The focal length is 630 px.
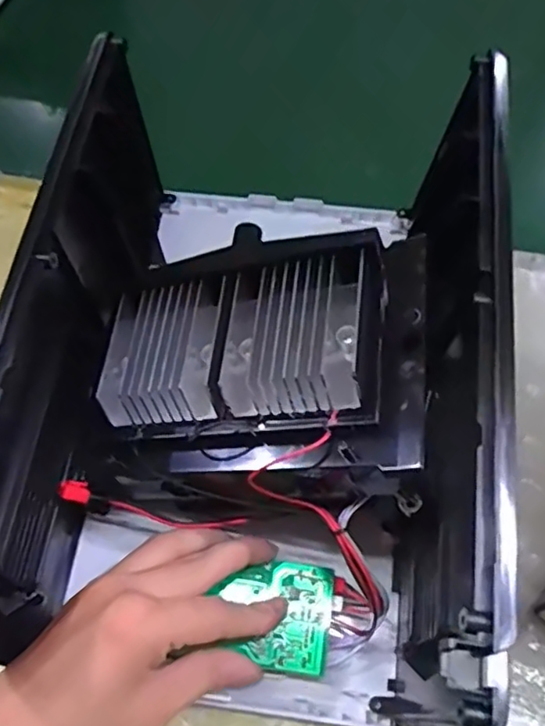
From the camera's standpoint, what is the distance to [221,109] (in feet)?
2.53

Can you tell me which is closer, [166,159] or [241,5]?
[241,5]

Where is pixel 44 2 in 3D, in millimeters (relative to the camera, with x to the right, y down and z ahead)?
(-237, -368, 680)

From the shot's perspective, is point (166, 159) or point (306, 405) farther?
point (166, 159)

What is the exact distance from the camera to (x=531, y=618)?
34.3 cm

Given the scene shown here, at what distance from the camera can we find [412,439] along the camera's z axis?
0.27 metres

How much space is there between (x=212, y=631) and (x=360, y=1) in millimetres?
680

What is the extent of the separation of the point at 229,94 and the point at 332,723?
680mm

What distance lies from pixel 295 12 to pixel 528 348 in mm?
494

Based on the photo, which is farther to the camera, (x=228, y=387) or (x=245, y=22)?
(x=245, y=22)

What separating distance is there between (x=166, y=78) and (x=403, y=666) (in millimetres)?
665

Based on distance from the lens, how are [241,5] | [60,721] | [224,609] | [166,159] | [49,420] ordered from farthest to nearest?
[166,159] > [241,5] > [49,420] > [224,609] > [60,721]

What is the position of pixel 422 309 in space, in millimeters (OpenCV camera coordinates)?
(69, -23, 299)

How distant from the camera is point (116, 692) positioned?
0.25m

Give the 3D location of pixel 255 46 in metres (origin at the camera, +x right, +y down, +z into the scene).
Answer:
(-0.021, -0.346, 0.735)

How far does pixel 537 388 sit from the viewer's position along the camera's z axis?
0.41m

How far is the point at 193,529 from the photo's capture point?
1.068 feet

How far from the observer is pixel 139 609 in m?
0.26

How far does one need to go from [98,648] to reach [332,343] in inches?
6.73

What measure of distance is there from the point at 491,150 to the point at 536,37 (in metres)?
0.46

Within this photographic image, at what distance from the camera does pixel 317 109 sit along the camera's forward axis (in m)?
0.79

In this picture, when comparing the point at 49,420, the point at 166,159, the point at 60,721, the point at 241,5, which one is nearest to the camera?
the point at 60,721

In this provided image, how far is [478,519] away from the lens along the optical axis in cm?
23.3
